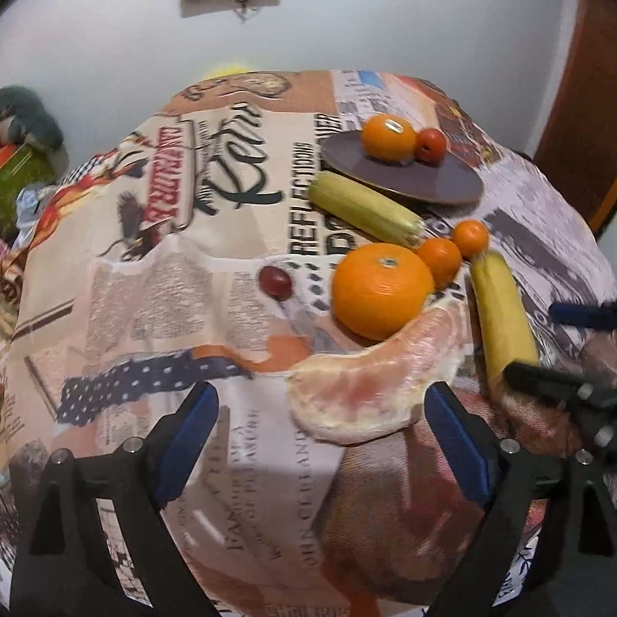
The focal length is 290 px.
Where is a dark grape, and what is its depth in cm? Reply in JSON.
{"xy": [275, 283], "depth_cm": 19.2}
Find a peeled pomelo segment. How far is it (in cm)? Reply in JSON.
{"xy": [369, 385], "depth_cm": 13.3}
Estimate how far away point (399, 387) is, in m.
0.13
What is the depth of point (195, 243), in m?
0.22
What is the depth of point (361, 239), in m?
0.24
